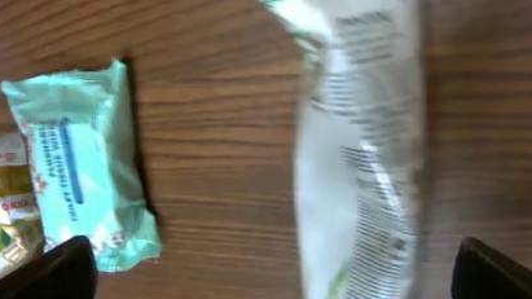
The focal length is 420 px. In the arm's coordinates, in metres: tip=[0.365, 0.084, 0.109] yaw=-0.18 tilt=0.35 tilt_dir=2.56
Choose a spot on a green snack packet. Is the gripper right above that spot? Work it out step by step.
Green snack packet: pixel (70, 104)
Spot straight below the gripper: (335, 143)
Error right in the image ≈ -0.150 m
Error up in the image ≈ -0.004 m
Image right, in the arm's axes = (cos(yaw), sin(yaw)) = (cos(-0.18), sin(-0.18)) = (0.984, -0.179)
Image up, in the arm's axes = (-sin(yaw), cos(yaw)) = (0.179, 0.984)
Move = error right × image right + error up × image up = -0.150 × (0.984, -0.179) + (-0.004) × (0.179, 0.984) = (-0.148, 0.023) m
Target = tip + move = (0.365, 0.084) + (-0.148, 0.023) = (0.217, 0.107) m
Distance to move = √((-0.148)² + 0.023²) = 0.150 m
Lined up (within 0.02 m)? 0.150 ≥ 0.02, so no
